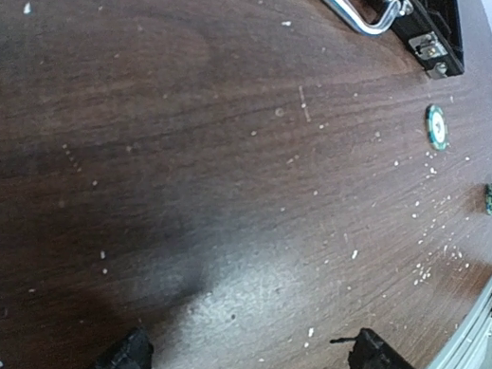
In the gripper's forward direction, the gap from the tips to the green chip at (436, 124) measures 7 inches.
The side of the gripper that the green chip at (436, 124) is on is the right.
